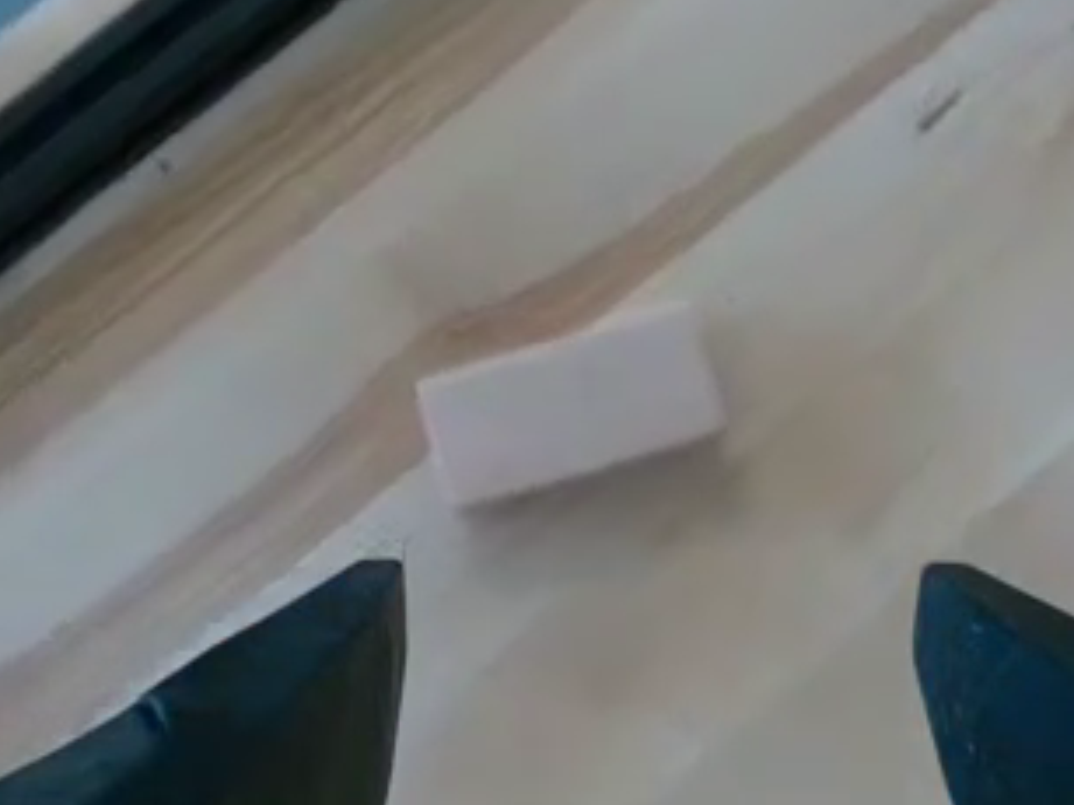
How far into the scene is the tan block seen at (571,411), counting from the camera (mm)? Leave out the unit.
240

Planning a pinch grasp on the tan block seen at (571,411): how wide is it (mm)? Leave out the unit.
30

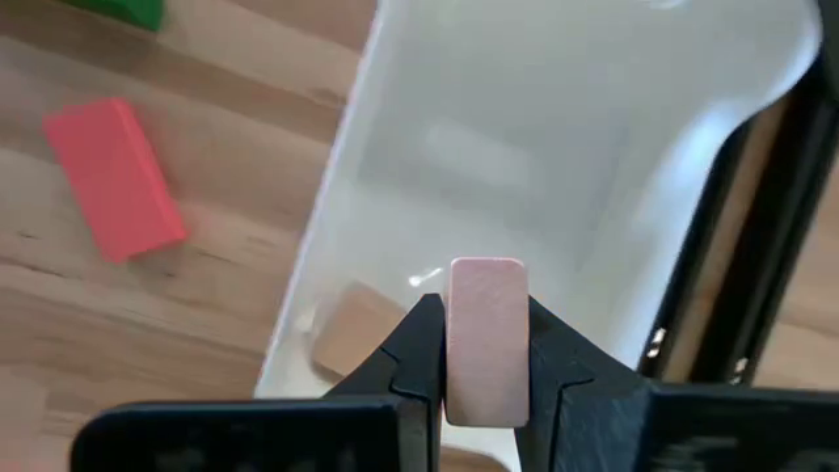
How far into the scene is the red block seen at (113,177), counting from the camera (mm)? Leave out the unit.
169

